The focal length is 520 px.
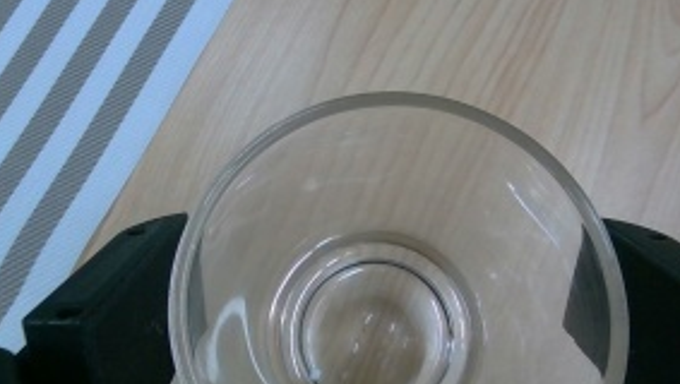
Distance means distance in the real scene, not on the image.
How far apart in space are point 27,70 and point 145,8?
5.3 cm

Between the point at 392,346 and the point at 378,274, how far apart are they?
22 mm

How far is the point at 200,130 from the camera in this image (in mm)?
204

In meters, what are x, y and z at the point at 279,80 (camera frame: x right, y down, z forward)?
(-0.024, -0.044, 0.211)

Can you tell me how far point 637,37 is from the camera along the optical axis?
215 mm

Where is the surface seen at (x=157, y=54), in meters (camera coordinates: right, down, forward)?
(-0.074, -0.055, 0.214)

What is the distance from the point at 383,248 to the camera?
156 mm

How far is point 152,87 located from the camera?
0.210 meters

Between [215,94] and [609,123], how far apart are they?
0.506 ft

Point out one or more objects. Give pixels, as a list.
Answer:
- clear glass [395,308]

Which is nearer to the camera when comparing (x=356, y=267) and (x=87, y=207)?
(x=356, y=267)

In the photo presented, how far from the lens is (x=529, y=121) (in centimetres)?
20.4

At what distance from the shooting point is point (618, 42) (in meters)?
0.215

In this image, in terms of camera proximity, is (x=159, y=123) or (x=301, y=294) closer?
(x=301, y=294)

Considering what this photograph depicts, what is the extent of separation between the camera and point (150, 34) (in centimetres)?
21.7

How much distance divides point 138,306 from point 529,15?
0.199 meters

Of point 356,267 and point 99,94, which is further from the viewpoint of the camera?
point 99,94

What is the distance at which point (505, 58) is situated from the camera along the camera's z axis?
21.3cm
